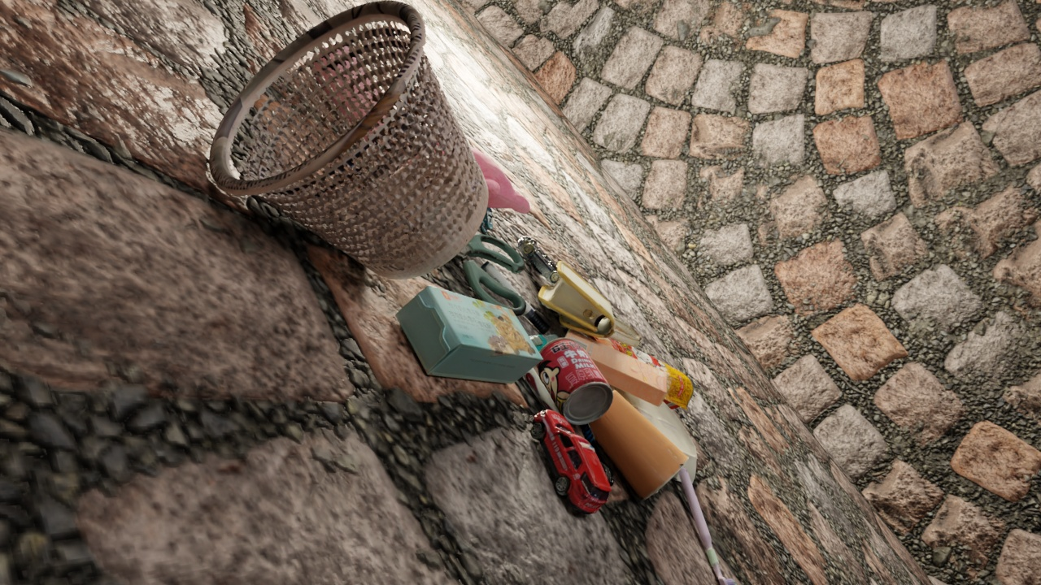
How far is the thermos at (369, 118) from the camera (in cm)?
100.2
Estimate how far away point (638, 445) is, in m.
0.887
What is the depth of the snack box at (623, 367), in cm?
105.1
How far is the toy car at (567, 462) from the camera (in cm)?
78.5
